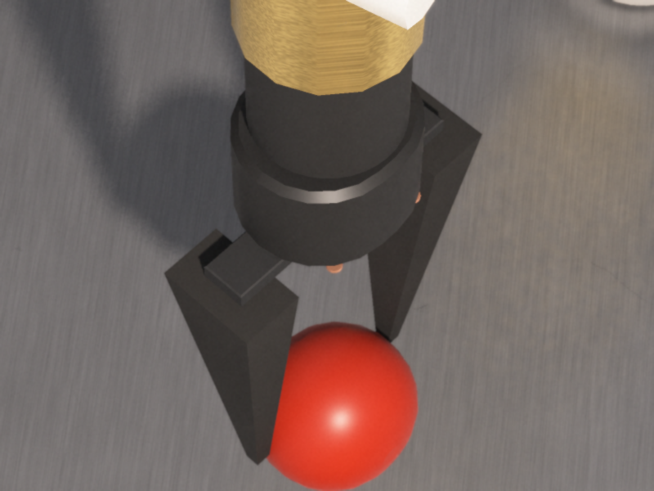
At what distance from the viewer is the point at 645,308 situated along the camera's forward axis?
109.9 cm

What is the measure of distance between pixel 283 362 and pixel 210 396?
0.41 m

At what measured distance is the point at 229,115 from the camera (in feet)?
3.70

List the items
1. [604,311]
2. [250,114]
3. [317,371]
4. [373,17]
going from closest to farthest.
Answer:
1. [373,17]
2. [250,114]
3. [317,371]
4. [604,311]

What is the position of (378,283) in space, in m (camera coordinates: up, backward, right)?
(-0.013, -0.747, 0.018)

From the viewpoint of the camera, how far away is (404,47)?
1.866 ft

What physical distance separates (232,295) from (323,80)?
0.10 metres

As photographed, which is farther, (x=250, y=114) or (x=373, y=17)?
(x=250, y=114)

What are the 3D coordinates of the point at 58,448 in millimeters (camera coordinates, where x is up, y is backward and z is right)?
(-100, -1073, -132)

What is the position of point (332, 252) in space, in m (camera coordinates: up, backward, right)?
(-0.002, -0.633, 0.002)

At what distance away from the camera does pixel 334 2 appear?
0.54 metres

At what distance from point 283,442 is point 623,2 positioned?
479 mm

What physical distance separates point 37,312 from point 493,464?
0.24m

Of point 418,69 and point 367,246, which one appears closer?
point 367,246

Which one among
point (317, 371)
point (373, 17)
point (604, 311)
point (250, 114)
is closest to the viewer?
point (373, 17)

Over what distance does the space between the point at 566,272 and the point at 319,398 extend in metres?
0.39

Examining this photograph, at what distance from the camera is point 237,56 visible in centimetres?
113.9

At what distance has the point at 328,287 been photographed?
43.34 inches

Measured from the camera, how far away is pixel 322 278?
110.2cm

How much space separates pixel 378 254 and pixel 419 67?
0.42 metres

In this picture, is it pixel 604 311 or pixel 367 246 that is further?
pixel 604 311

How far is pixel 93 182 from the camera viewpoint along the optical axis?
3.663 ft

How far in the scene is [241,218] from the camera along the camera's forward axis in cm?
64.3
